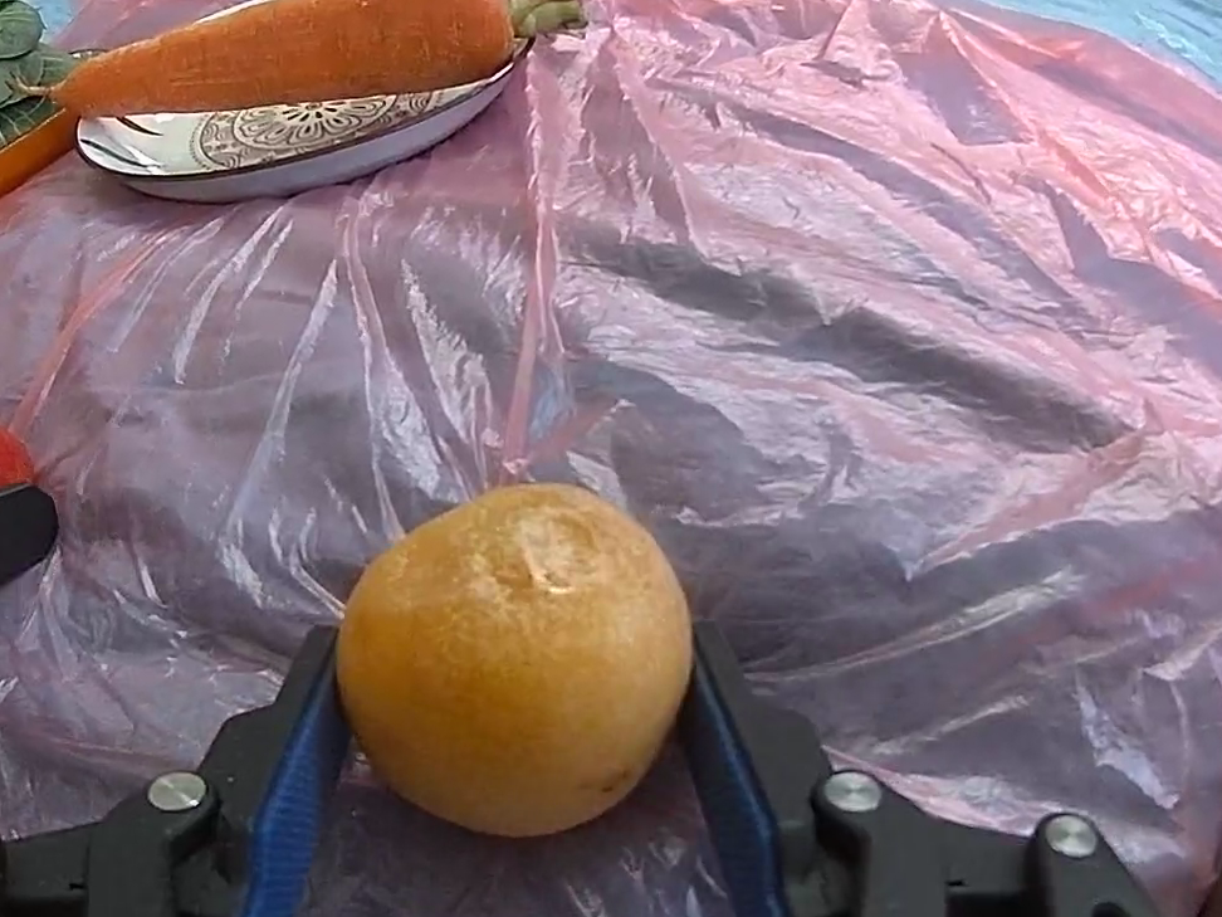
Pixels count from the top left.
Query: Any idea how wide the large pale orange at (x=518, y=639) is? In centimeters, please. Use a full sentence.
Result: The large pale orange at (x=518, y=639) measures 4.7 cm across.
